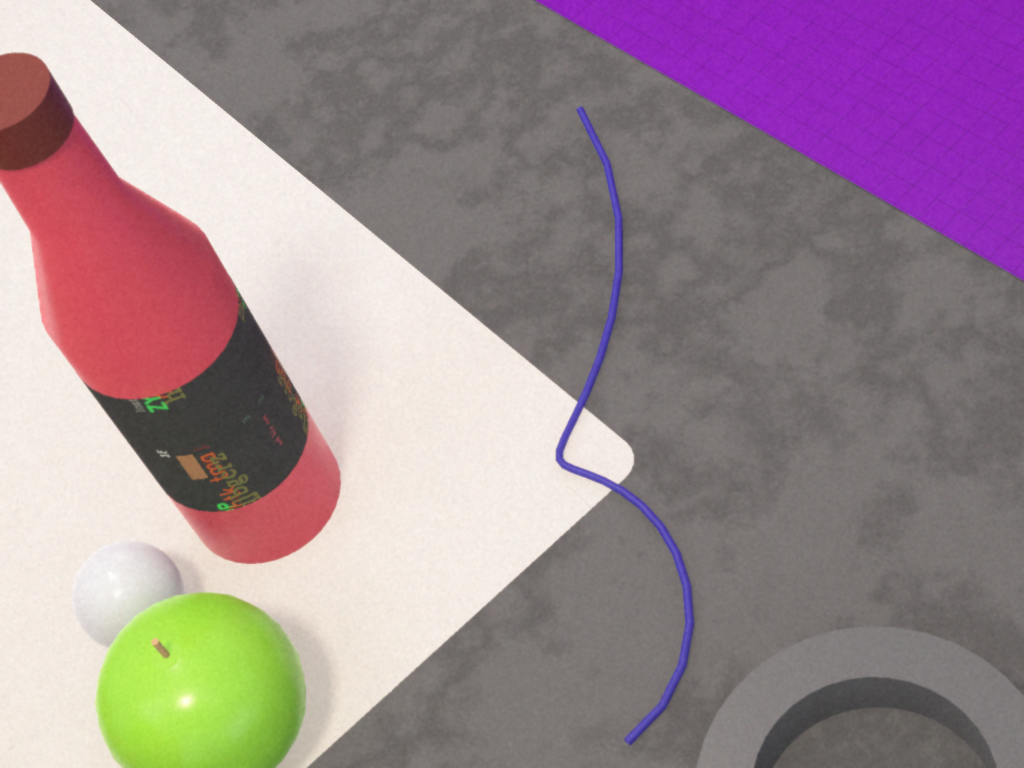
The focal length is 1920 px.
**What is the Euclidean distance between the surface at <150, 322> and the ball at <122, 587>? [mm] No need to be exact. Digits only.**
123

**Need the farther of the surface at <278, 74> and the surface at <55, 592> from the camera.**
surface at <278, 74>

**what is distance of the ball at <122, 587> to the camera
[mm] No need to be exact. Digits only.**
677

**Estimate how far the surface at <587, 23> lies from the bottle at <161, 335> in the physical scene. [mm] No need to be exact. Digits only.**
1509

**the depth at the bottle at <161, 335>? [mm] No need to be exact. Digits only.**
603

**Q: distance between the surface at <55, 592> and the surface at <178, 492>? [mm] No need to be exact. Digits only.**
86

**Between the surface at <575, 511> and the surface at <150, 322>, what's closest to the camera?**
surface at <150, 322>

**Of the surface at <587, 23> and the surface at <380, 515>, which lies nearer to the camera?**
surface at <380, 515>

